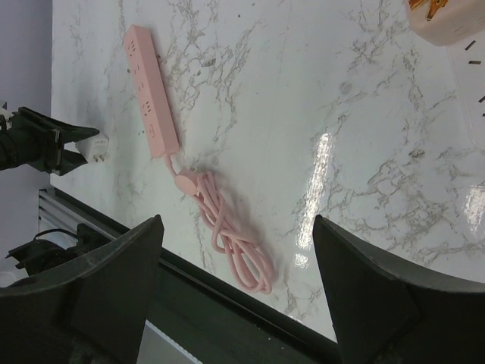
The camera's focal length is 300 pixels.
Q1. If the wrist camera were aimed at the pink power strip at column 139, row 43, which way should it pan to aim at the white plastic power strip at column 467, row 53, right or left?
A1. right

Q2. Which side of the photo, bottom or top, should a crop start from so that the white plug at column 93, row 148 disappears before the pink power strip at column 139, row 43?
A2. bottom

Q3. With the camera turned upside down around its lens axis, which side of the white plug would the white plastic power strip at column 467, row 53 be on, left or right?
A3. left

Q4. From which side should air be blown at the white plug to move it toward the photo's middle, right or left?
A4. left

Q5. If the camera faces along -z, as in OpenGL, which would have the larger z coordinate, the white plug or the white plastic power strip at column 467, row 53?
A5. the white plastic power strip

